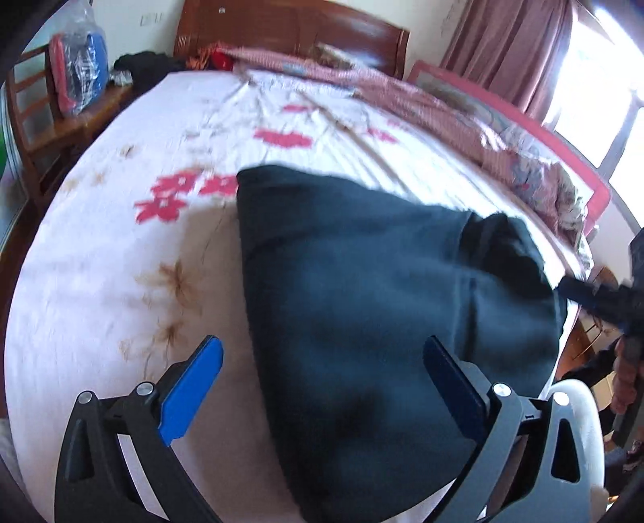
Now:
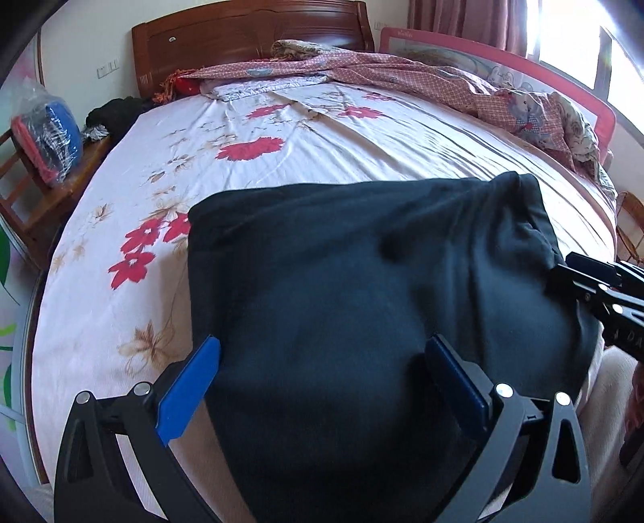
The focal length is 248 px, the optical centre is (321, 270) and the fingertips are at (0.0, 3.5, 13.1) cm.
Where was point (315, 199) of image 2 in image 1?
[348, 194]
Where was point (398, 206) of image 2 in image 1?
[414, 218]
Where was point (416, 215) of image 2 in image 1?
[428, 226]
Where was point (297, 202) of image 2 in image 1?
[333, 193]
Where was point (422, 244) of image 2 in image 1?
[430, 254]
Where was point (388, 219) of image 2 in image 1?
[406, 225]
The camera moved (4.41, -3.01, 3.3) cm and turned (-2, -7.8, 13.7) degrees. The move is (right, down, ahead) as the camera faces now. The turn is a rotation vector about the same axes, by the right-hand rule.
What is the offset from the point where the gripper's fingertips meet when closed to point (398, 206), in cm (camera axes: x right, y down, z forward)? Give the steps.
Same point in image 1: (414, 218)
Lens distortion: too large to triangulate
Estimated depth: about 16.2 cm
Right of the camera: about 5.3 cm
Down from the camera: about -4.4 cm
From the fingertips = (right, down, depth) - fingertips = (5.3, -4.4, 16.2) - (0.0, 3.5, 13.1) = (5.3, -7.9, 3.1) cm
Between the fingers? no
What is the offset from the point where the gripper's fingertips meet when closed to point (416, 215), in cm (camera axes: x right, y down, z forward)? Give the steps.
Same point in image 1: (428, 226)
Lens distortion: too large to triangulate
Estimated depth: about 15.8 cm
Right of the camera: about 6.5 cm
Down from the camera: about -3.7 cm
From the fingertips = (right, down, depth) - fingertips = (6.5, -3.7, 15.8) - (0.0, 3.5, 13.1) = (6.5, -7.2, 2.7) cm
Between the fingers? no
